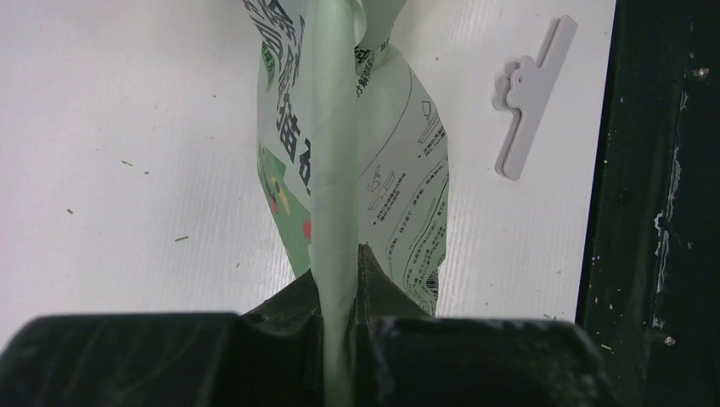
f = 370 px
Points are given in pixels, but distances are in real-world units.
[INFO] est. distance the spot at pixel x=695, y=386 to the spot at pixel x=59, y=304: 550 mm
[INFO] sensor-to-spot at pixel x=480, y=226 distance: 319 mm
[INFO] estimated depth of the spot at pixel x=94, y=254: 302 mm
